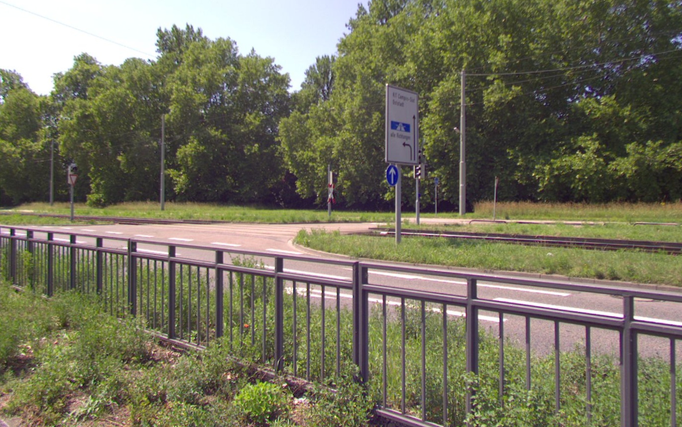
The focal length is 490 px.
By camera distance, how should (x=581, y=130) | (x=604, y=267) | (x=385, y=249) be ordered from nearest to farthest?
(x=604, y=267) → (x=385, y=249) → (x=581, y=130)

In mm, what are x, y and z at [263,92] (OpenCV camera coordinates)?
(-10834, -16457, 68202)

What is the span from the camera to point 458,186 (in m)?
42.7

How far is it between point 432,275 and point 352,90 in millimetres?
39630

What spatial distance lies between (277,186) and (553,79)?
42160mm

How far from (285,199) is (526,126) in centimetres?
3553

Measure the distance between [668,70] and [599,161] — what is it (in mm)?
11933

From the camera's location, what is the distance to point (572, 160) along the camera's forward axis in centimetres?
3855

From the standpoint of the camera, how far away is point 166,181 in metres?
63.4

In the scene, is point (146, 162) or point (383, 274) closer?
point (383, 274)

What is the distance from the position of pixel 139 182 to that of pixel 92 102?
15226 mm

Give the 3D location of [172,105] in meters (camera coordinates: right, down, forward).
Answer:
(-22.11, -13.81, 63.60)

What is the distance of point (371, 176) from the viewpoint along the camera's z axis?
160 feet

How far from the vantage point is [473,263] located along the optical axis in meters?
11.5

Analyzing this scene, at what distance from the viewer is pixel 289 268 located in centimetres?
1154

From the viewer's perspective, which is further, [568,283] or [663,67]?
[663,67]

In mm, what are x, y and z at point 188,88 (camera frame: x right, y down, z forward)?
(-22073, -17562, 70052)

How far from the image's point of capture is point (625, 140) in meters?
41.3

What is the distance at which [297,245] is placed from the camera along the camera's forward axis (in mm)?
16370

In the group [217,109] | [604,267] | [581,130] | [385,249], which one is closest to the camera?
[604,267]

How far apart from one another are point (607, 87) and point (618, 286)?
38.1 meters

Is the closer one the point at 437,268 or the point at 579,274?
the point at 579,274

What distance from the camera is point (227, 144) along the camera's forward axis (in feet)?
210
